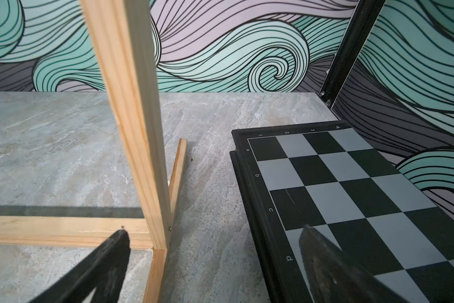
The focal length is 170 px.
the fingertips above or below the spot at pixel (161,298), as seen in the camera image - Above
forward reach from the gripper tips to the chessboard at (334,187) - 0.092 m
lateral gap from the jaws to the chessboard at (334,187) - Right: 0.132 m
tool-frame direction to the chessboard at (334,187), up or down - Down
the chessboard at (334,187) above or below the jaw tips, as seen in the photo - Above
